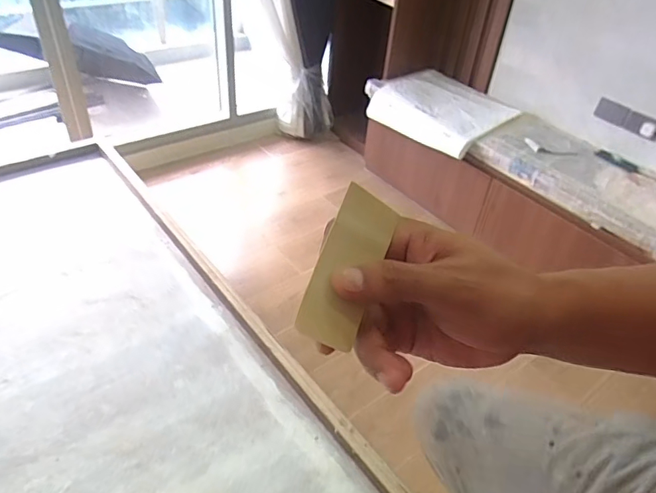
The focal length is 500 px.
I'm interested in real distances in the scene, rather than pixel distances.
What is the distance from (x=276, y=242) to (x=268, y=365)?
1019 millimetres

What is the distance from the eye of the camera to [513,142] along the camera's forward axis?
6.441ft

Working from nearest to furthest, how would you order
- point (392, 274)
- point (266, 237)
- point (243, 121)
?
1. point (392, 274)
2. point (266, 237)
3. point (243, 121)

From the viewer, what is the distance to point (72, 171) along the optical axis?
1.93 m

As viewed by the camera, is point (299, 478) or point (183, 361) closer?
point (299, 478)

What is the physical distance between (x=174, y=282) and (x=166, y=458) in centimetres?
55.5

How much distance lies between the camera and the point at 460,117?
2.12 m

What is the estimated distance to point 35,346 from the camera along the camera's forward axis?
4.189 ft

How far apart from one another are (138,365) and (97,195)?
2.889 ft

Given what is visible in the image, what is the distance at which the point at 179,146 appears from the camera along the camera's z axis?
8.374ft

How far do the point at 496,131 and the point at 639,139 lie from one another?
0.52 meters

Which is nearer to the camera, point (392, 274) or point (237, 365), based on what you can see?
point (392, 274)

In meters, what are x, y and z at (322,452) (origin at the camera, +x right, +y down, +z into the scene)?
(-0.013, 0.449, 1.089)

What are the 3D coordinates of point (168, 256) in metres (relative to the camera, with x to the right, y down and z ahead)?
(-0.498, 0.032, 1.565)

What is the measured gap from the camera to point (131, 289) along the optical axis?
1452 millimetres

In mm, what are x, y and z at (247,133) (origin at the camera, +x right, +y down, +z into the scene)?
(-452, -632, 2787)

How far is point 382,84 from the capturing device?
2417 mm

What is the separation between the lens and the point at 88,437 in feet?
3.54

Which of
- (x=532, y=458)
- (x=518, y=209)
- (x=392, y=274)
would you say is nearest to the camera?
(x=392, y=274)

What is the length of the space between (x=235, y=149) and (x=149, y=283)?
1.41 meters

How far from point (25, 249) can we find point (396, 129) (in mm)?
1536

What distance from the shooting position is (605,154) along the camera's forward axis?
191.8 cm

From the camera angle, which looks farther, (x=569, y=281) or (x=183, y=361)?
(x=183, y=361)
